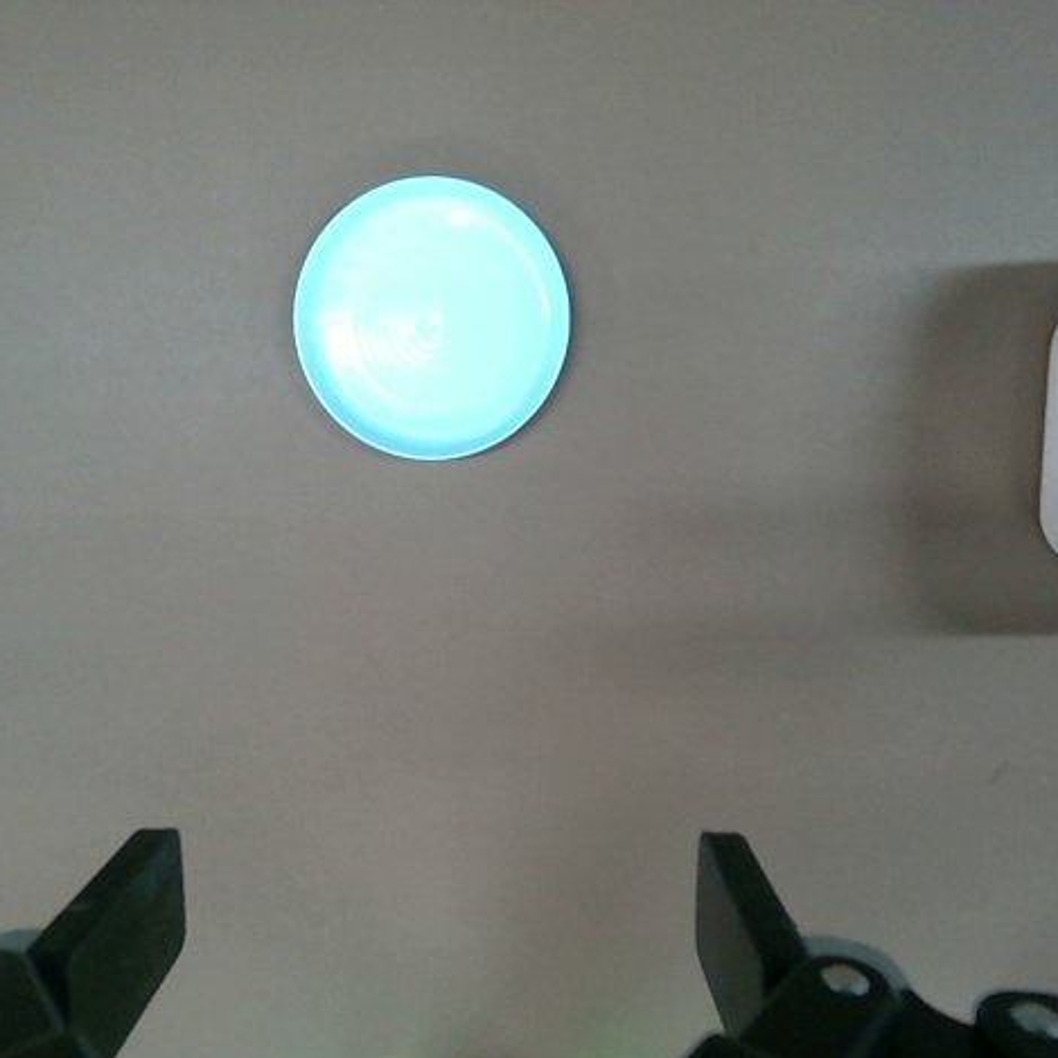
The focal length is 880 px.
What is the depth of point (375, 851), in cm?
66.9
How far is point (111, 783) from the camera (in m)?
0.666
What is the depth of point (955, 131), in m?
0.573
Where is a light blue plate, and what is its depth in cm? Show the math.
Location: (429, 321)
Endpoints: (431, 177), (431, 459)
Size in pixels = 459 - 177 = 282 px
True size: about 18.6 cm
Distance = focal length * true size / size in pixels = 880 * 18.6 / 282 = 58.0 cm
